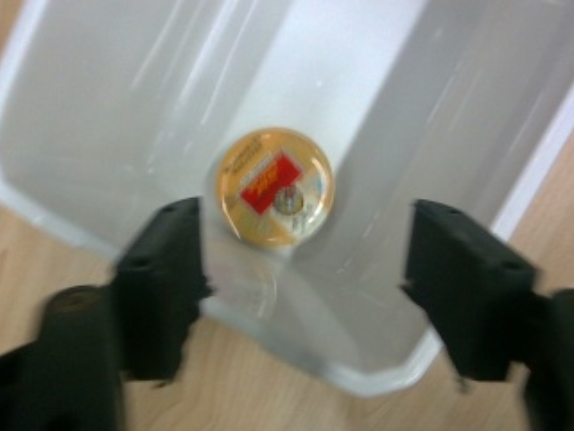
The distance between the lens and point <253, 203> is twenty-three centimetres.
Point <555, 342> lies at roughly six centimetres from the camera.
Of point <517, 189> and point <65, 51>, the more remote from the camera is point <65, 51>.
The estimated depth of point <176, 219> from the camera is nine centimetres.
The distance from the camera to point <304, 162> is twenty-two centimetres.
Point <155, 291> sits seven centimetres from the camera.
